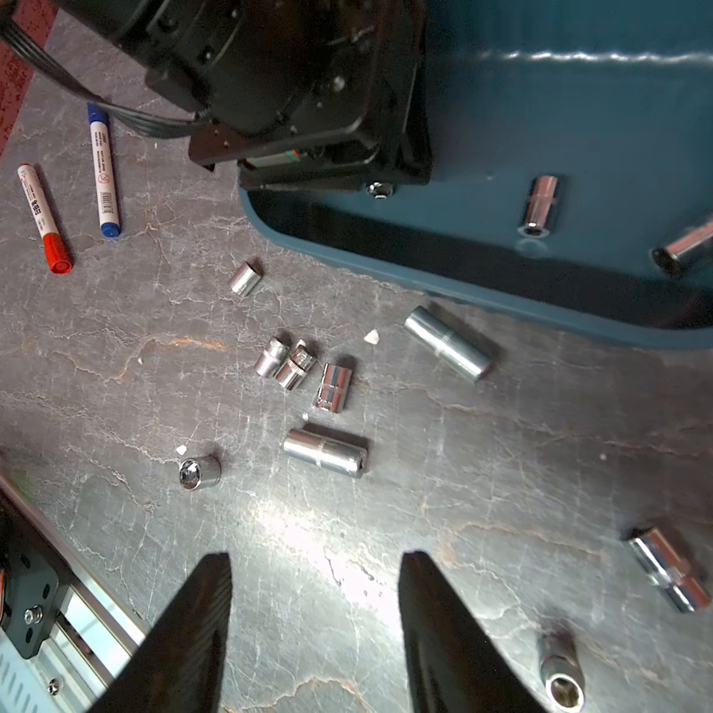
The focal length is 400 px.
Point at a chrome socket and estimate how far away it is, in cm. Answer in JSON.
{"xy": [337, 456], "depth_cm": 22.7}
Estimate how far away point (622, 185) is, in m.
0.20
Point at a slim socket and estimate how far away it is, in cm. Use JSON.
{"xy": [452, 347], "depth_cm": 21.0}
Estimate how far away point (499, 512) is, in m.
0.20
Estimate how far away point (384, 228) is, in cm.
25.0
